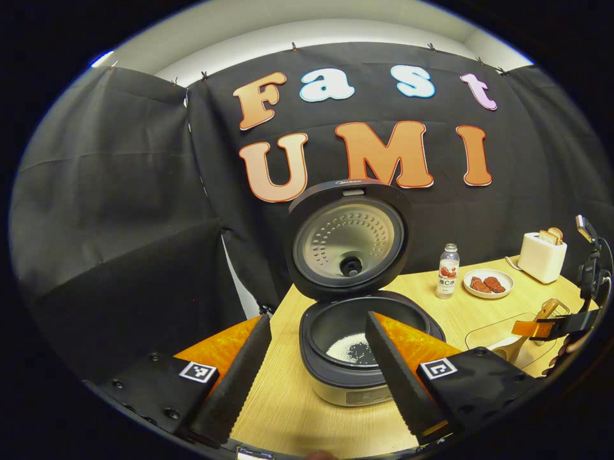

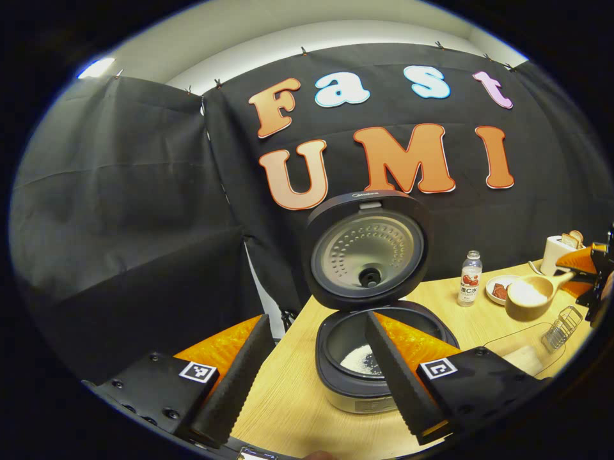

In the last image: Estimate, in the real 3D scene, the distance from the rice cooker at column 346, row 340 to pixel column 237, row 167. 937 mm
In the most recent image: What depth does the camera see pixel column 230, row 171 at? 934 mm
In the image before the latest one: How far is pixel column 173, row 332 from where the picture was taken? 556 mm
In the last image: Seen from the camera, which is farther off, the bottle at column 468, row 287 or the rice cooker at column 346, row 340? the bottle
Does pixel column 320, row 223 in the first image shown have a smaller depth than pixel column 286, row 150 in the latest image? yep
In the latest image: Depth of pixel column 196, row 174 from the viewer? 814 mm
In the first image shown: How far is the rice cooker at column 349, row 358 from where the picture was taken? 299 mm
